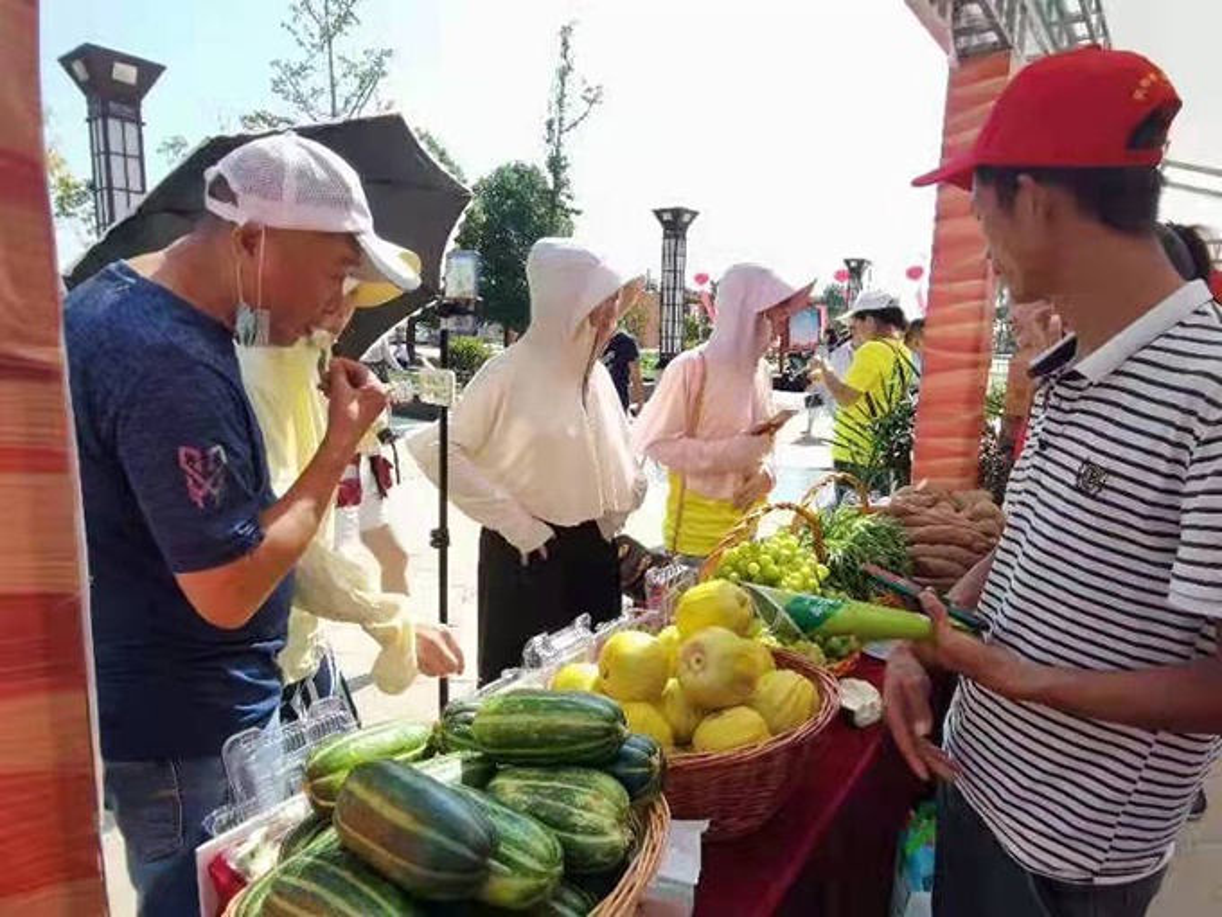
- Please compute the straight-line distance between the black umbrella at pixel x=387, y=187 and the white mesh cap at pixel x=304, y=198.
A. 1214 mm B. 723 mm C. 2037 mm
- A
- Depth to the white mesh cap at pixel x=304, y=198, please.
A. 2928 mm B. 1189 mm C. 758 mm D. 1866 mm
- B
- Need the red baseball cap at pixel x=1068, y=115's length.
A. 166 mm B. 281 mm
- B
